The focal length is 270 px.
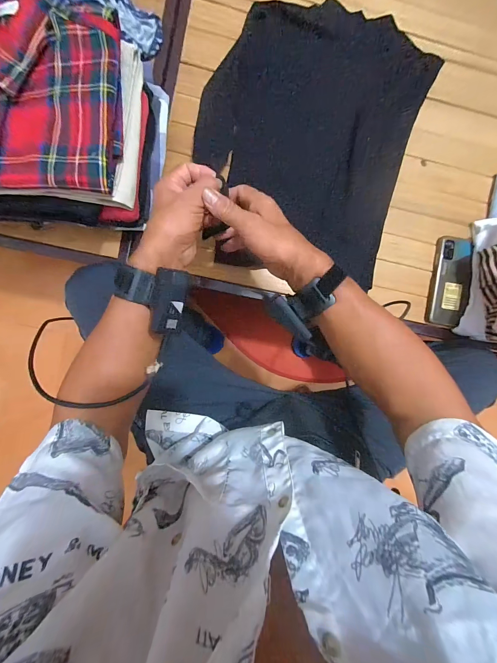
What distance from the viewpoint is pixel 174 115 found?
45.2cm

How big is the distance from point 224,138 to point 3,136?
305mm

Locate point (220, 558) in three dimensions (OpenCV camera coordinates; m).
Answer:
(-0.022, 0.178, 0.218)

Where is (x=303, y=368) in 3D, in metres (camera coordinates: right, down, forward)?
(0.180, 0.119, 0.886)

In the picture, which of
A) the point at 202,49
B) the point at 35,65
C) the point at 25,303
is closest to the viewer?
the point at 35,65

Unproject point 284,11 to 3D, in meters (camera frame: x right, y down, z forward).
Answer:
(0.060, -0.531, 0.445)

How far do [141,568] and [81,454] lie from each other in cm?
11.0

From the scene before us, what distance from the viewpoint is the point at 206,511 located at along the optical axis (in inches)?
9.69

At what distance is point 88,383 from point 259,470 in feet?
0.690

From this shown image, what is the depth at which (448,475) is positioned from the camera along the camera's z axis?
228 mm

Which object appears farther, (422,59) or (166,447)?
(422,59)

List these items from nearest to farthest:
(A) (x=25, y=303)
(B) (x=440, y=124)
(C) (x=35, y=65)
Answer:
(C) (x=35, y=65) < (B) (x=440, y=124) < (A) (x=25, y=303)

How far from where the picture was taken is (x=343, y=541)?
0.685ft

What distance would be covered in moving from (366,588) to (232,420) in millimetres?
296

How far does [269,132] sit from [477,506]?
56.6 centimetres

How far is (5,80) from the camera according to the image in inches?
13.18

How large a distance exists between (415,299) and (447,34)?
476 millimetres

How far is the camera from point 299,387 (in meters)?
0.874

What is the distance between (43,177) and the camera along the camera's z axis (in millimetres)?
328

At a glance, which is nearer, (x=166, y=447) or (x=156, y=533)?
(x=156, y=533)

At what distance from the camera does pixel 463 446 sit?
0.241 m

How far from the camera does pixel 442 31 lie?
1.581 ft
